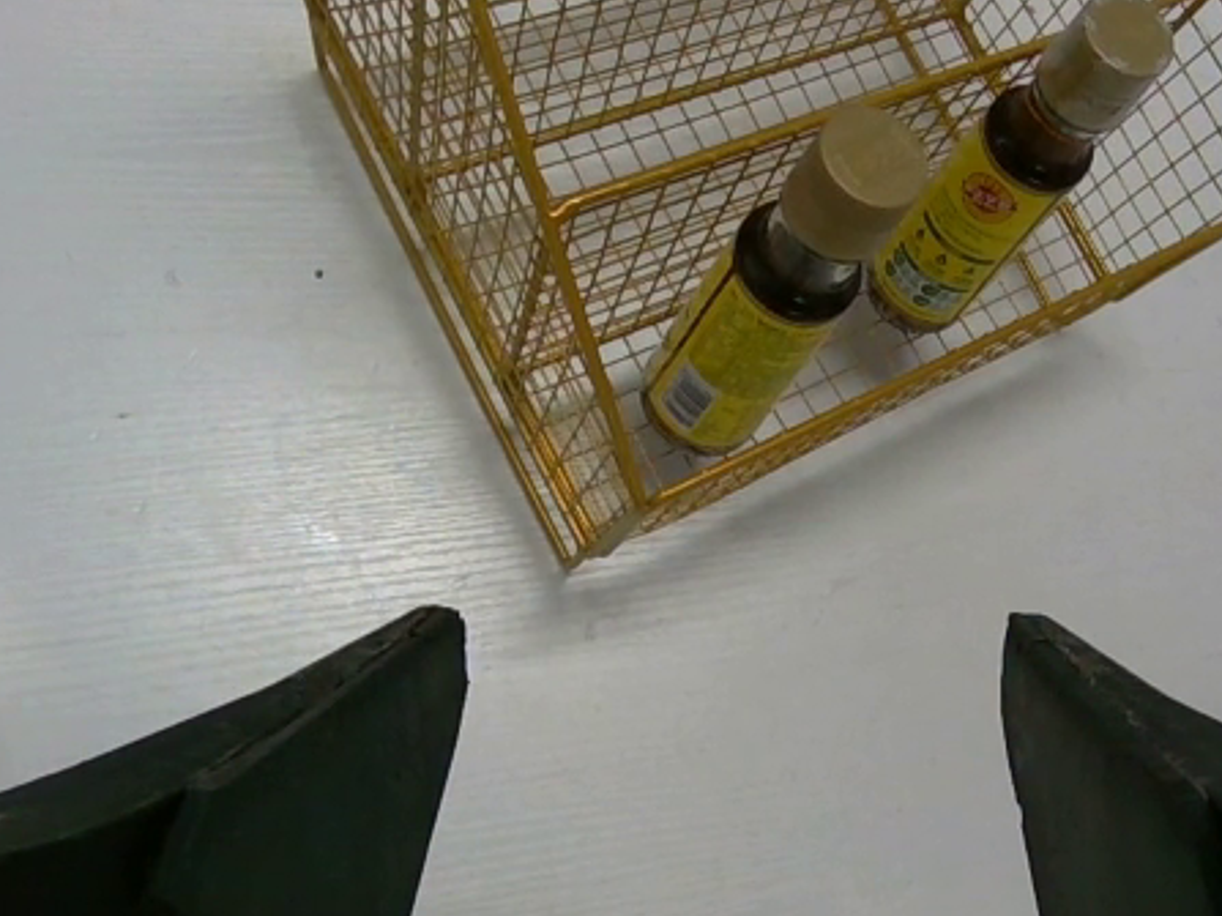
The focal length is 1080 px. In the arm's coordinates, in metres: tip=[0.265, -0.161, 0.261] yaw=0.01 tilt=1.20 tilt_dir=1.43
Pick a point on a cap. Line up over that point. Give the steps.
Cap: at (851, 187)
Spot straight below the gripper: (500, 745)
Error right in the image ~ 0.045 m
Error up in the image ~ 0.114 m
Image right, in the arm's axes = (cos(yaw), sin(yaw)) = (cos(0.01), sin(0.01)) = (1.000, 0.010)
Image up, in the arm's axes = (-sin(yaw), cos(yaw)) = (-0.010, 1.000)
Move = error right * image right + error up * image up = 0.045 * (1.000, 0.010) + 0.114 * (-0.010, 1.000) = (0.044, 0.114) m
Goal = tip + move = (0.265, -0.161) + (0.044, 0.114) = (0.309, -0.047) m
Length of the move = sqrt(0.044**2 + 0.114**2) = 0.122 m
Lined up already (within 0.02 m)? 0.122 >= 0.02, so no
